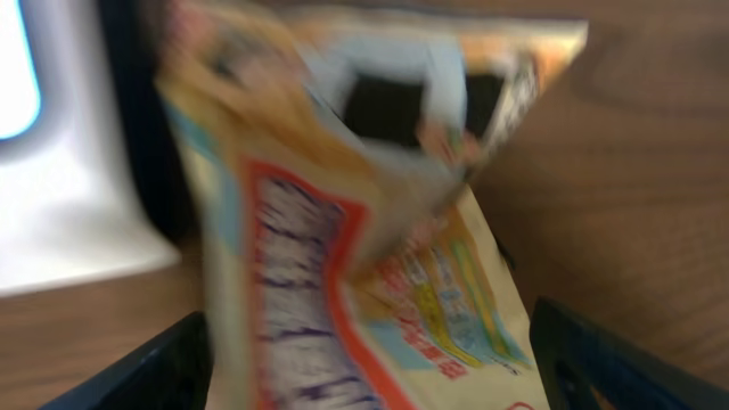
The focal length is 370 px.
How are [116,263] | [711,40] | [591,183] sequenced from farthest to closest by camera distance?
[711,40] > [591,183] > [116,263]

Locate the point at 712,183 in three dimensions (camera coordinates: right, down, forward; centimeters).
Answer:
(19.0, -1.1, 19.8)

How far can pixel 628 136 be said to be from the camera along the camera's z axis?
196 millimetres

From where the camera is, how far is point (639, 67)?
0.21 metres

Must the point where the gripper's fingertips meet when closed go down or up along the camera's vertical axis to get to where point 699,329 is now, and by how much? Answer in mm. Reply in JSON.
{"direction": "down", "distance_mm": 26}

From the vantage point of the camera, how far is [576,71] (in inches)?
7.90

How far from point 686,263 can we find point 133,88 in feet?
0.89

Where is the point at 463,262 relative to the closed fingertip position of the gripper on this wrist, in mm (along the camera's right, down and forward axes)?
(44, -10, 63)

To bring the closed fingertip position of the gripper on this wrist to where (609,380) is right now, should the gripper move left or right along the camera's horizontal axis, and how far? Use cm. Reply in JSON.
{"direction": "right", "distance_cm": 4.6}

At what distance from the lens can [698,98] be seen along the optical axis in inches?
8.34

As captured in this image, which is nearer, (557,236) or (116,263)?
(116,263)

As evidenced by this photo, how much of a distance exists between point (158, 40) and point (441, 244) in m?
0.15

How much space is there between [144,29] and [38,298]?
116mm

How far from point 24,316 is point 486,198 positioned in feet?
0.62

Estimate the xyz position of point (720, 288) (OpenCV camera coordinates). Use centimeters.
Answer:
(18.0, 4.3, 18.3)

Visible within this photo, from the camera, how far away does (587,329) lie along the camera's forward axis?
7.5 cm

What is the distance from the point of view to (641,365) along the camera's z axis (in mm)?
62

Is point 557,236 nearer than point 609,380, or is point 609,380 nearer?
point 609,380

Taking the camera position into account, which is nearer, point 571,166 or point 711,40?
point 571,166

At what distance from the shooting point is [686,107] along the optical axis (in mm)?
209

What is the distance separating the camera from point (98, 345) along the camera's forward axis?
0.13 metres

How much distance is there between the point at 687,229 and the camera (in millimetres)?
188

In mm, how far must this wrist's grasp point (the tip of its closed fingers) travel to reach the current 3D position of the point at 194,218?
90

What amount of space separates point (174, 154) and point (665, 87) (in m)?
0.26

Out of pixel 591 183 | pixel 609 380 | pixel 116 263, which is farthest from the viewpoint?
pixel 591 183

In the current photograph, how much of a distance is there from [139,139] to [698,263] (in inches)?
10.57

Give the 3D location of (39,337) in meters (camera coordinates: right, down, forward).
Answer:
(-0.113, 0.047, 0.129)
